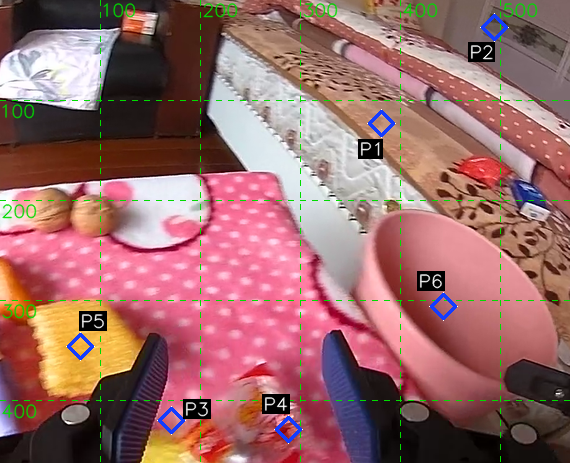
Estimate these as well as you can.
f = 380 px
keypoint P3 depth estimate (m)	0.19
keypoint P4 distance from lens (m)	0.19
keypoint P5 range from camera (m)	0.17
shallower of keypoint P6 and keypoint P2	keypoint P6
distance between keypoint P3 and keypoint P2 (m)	3.34
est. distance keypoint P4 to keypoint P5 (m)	0.12
